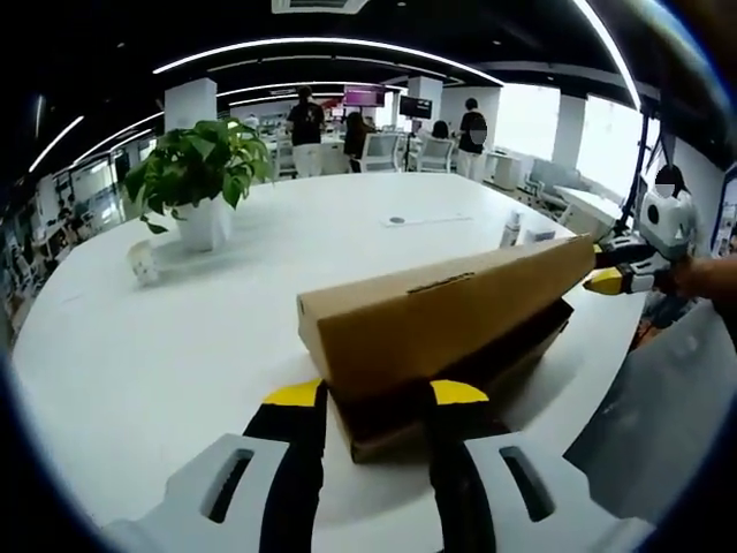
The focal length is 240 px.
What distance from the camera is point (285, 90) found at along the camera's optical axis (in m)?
4.76

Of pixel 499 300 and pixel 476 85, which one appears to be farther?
pixel 476 85

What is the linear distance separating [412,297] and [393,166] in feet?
9.96

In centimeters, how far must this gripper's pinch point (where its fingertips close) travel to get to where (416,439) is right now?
14.2

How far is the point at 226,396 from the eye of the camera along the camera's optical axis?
21.3 centimetres

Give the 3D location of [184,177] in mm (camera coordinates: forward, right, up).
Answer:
(316, -353, 176)

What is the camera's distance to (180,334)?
0.888 feet

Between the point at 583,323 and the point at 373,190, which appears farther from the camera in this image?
the point at 373,190

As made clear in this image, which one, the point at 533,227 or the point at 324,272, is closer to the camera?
the point at 324,272

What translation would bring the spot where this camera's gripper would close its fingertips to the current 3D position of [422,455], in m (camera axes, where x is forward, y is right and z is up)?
(0.060, 0.046, -0.124)

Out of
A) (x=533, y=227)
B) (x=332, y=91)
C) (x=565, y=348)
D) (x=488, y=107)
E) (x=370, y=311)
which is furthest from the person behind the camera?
(x=332, y=91)

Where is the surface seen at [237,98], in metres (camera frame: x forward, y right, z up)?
(4.366, -3.673, 4.629)

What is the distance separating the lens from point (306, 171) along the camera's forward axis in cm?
264.2

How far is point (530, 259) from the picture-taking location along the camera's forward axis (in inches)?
5.19

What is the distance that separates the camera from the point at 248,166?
1.514ft

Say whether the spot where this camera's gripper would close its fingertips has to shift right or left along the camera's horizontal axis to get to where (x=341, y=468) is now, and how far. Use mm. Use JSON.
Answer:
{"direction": "left", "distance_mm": 31}

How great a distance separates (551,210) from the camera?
321.8cm

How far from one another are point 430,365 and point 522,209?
100.0 centimetres

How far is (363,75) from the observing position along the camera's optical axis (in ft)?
16.65

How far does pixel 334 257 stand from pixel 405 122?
4.04m

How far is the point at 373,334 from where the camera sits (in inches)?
3.59

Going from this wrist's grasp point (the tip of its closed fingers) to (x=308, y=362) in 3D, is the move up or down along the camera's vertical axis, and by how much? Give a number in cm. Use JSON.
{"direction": "down", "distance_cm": 5.5}

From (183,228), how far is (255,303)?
0.29m

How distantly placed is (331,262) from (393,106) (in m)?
6.86

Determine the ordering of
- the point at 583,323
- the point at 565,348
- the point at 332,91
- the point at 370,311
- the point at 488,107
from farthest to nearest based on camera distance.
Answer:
the point at 332,91 → the point at 488,107 → the point at 583,323 → the point at 565,348 → the point at 370,311

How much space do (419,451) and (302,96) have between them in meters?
3.10

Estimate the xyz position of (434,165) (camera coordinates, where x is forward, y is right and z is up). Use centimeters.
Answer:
(321.9, 83.5, 157.8)
